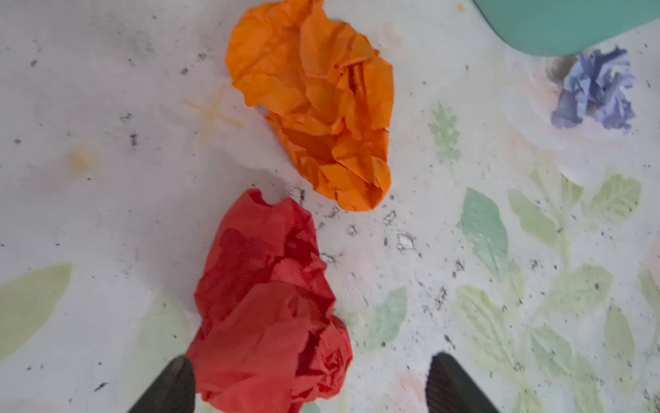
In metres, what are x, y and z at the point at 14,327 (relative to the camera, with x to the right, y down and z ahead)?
(-0.135, 0.047, 0.166)

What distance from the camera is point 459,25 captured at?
250mm

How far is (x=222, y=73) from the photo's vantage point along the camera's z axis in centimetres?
19.9

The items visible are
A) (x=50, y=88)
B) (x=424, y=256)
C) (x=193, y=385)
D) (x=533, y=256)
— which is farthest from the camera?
(x=533, y=256)

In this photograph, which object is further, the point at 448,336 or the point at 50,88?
the point at 448,336

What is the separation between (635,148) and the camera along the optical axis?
293 millimetres

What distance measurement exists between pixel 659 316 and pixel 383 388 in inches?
8.34

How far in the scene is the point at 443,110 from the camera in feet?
0.792

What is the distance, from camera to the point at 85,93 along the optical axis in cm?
17.7

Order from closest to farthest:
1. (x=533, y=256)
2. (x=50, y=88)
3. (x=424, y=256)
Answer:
(x=50, y=88) < (x=424, y=256) < (x=533, y=256)

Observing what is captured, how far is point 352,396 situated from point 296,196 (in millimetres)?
101

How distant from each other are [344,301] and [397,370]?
0.149 feet

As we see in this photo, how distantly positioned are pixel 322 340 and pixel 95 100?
14.9 centimetres

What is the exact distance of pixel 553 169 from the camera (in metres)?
0.266

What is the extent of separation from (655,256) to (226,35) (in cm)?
32.4

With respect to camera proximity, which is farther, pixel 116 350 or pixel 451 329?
pixel 451 329

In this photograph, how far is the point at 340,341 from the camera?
183mm

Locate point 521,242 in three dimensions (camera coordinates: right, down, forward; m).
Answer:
(0.120, 0.020, 0.254)

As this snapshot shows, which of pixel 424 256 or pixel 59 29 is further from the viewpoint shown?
pixel 424 256

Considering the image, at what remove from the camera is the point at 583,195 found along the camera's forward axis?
27.3 centimetres

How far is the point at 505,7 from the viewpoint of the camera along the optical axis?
0.766 ft

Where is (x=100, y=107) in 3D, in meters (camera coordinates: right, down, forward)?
(-0.111, -0.045, 0.180)

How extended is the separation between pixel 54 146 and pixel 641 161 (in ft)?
1.239
